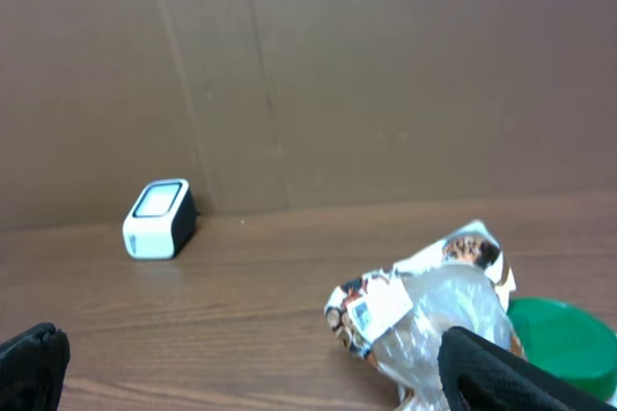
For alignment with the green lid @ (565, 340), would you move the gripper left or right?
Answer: right
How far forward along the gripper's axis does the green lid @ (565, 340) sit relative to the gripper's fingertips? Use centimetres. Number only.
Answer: 9.9
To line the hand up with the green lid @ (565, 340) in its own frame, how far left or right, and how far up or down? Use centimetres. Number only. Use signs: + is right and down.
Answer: (18.2, 9.4)
